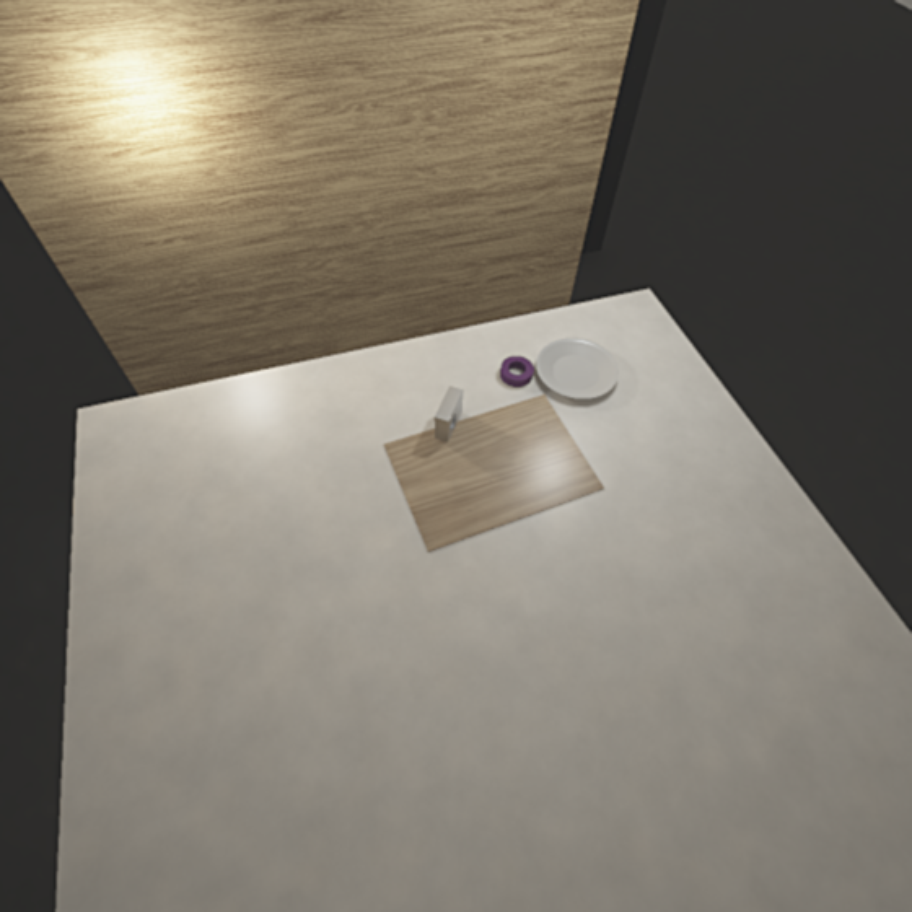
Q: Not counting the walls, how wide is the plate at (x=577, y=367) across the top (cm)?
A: ~13.7 centimeters
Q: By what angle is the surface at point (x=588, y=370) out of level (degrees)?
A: ~1 deg
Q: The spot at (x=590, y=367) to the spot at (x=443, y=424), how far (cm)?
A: ~31.6 centimeters
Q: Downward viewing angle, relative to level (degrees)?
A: ~55 deg
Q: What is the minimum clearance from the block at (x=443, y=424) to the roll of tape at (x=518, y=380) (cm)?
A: ~10.1 centimeters
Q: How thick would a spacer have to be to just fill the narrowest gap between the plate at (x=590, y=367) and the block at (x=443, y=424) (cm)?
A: ~15.2 centimeters
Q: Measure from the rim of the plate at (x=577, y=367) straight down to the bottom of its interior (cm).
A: ~1.4 centimeters
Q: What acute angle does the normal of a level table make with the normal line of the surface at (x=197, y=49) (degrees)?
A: ~90 deg
